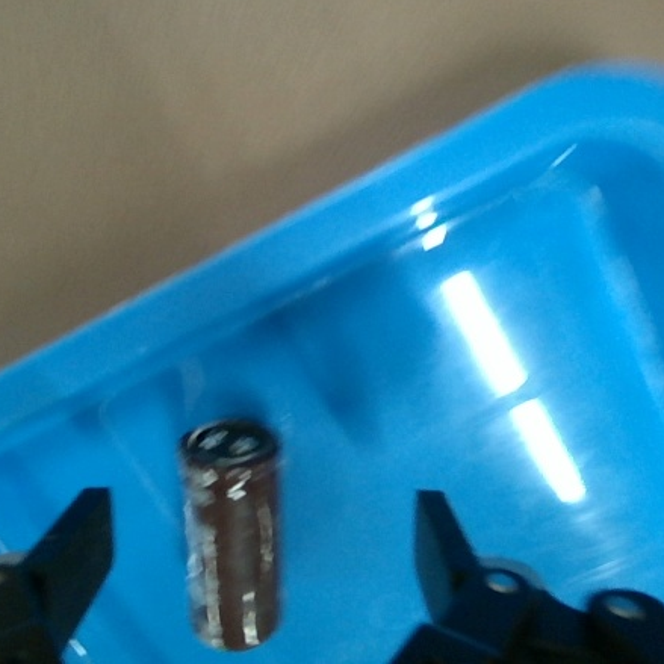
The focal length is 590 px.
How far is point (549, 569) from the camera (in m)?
0.188
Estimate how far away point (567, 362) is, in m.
0.170
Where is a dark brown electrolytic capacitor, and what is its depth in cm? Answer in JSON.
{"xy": [232, 543], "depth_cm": 16.8}
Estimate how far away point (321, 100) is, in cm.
15.7
